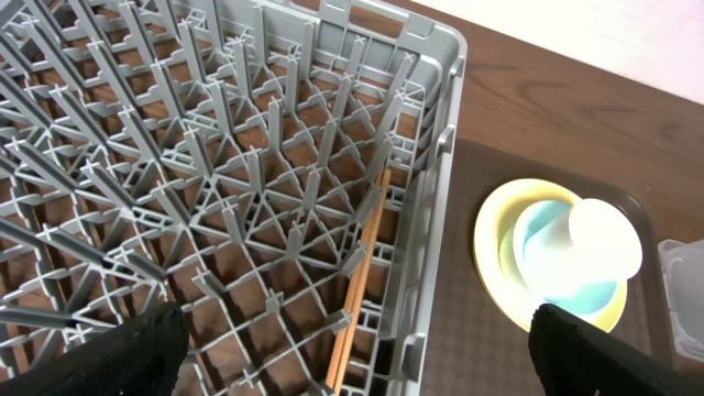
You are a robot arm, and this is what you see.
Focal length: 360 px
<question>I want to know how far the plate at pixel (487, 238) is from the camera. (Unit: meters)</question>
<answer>0.389 m</answer>
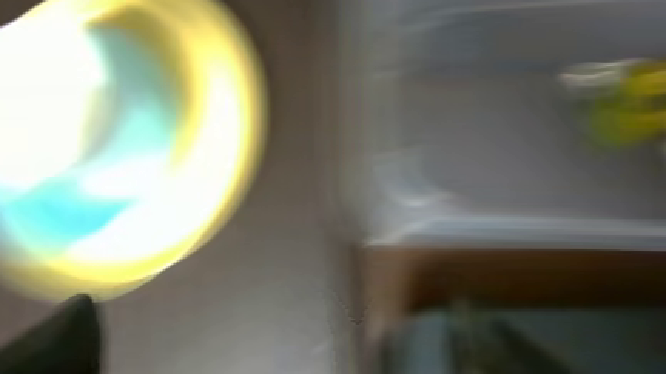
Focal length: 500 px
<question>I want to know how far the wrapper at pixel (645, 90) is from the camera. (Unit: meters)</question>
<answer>0.246 m</answer>
